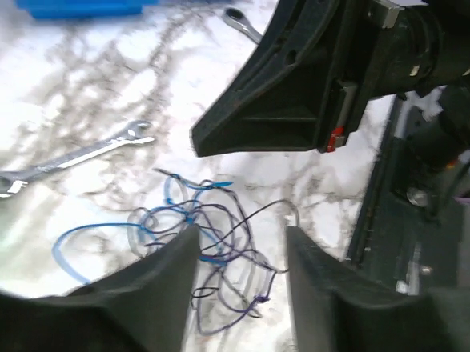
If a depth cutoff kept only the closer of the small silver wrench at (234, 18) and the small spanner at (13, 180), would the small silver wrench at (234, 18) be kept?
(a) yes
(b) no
(b)
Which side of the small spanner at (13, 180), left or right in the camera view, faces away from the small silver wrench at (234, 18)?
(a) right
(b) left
(b)
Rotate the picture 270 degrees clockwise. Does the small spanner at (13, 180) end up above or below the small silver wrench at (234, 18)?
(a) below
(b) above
(a)
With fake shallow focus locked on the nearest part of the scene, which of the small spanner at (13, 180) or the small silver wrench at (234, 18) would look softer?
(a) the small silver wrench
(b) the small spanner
(a)
